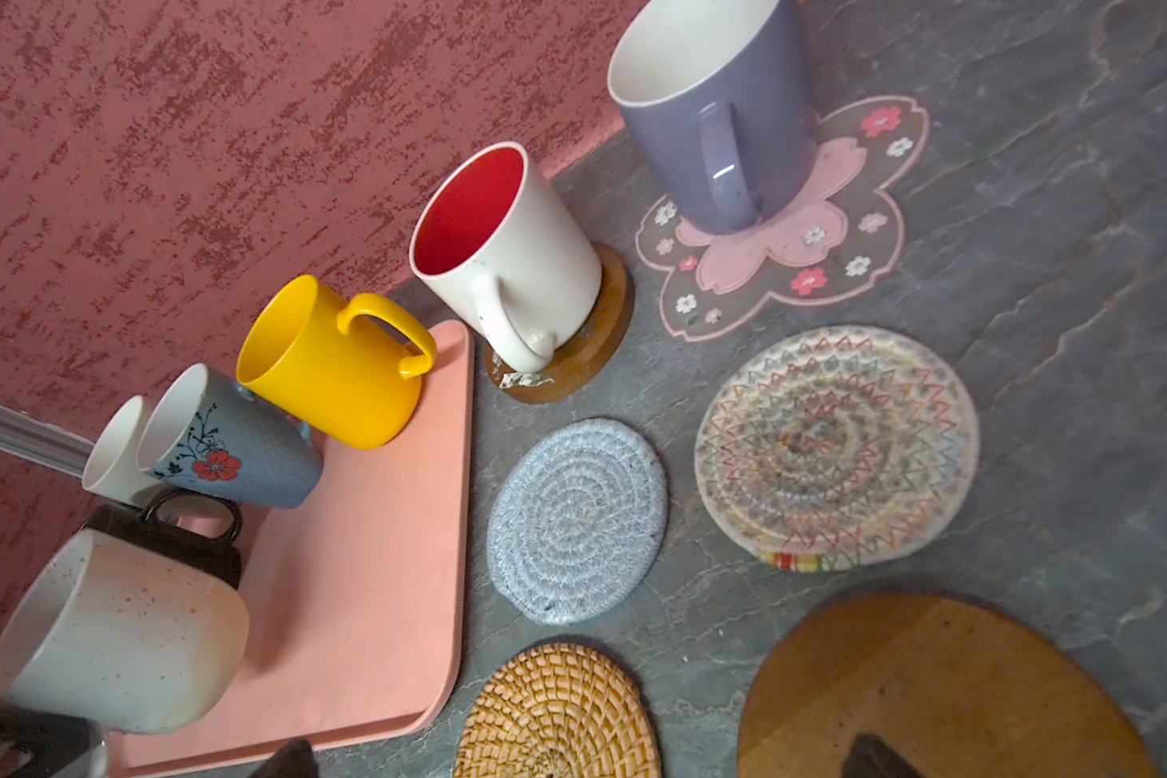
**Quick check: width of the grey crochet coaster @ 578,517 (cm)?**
About 10.4 centimeters.

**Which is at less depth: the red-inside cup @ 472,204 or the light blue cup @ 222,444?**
The red-inside cup.

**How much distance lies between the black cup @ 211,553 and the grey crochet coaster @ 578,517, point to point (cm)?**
About 34.5 centimeters.

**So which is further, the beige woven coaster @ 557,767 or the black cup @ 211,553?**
The black cup.

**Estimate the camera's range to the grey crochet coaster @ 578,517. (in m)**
About 0.277 meters.

